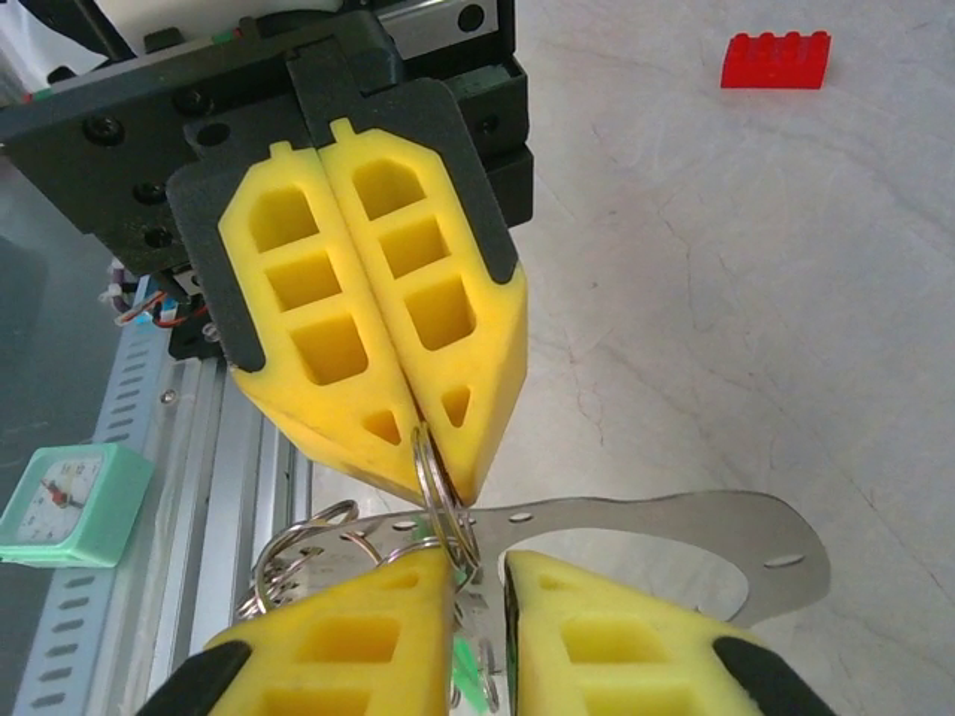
Suppose the teal clock gets carried past the red block near (767,60) to its far side. Would it go right or left across the image? Answer: Right
Suppose the robot is aiming for the red block near (767,60) but is positioned above the teal clock by mistake. To fix this, should it move right or left? Answer: Right
If you slide a card upward over the picture from the bottom, which of the red block near (767,60) or the teal clock disappears later? Answer: The red block
